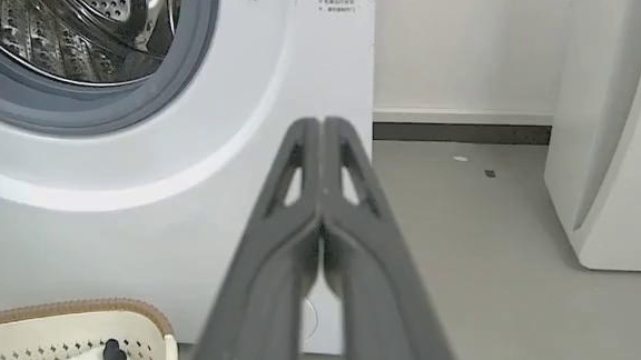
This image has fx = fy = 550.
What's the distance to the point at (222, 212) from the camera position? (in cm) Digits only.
55.1

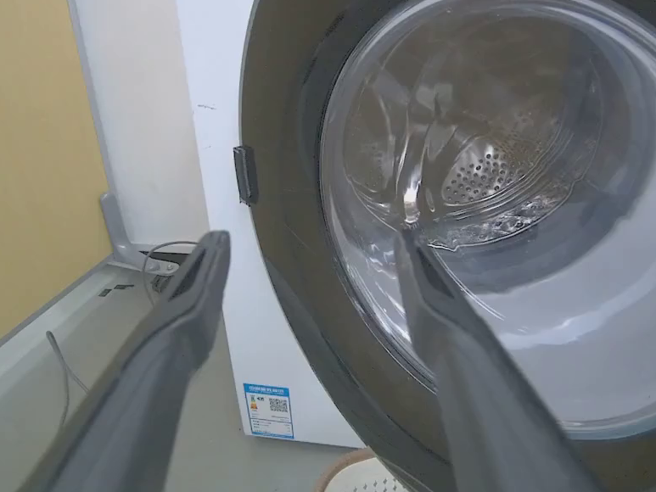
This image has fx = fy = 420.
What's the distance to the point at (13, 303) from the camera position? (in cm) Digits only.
84.2

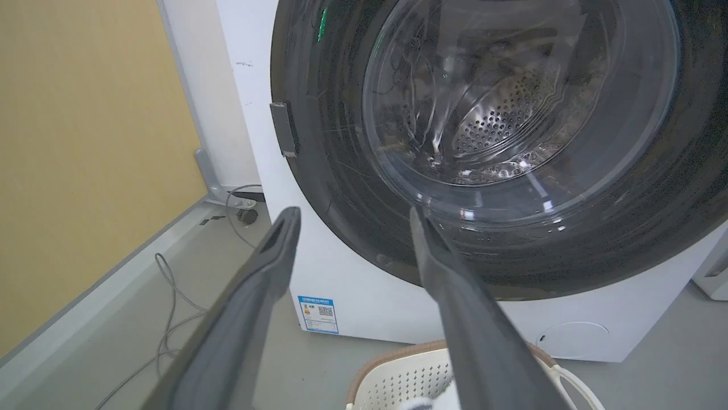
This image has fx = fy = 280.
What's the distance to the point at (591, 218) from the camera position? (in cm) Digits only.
31.5

